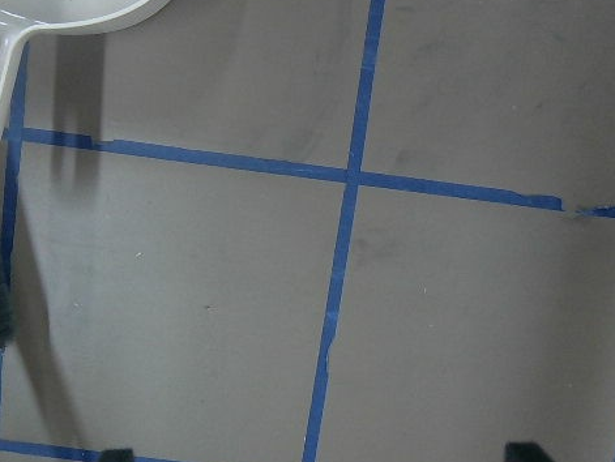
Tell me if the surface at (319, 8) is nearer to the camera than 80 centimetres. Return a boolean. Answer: True
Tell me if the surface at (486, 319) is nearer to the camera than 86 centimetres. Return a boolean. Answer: True
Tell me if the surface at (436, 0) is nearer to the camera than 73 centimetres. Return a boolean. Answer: True
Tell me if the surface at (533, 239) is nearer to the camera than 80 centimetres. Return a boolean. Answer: True
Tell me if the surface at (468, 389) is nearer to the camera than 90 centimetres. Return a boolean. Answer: True
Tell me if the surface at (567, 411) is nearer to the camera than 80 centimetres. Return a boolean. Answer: True
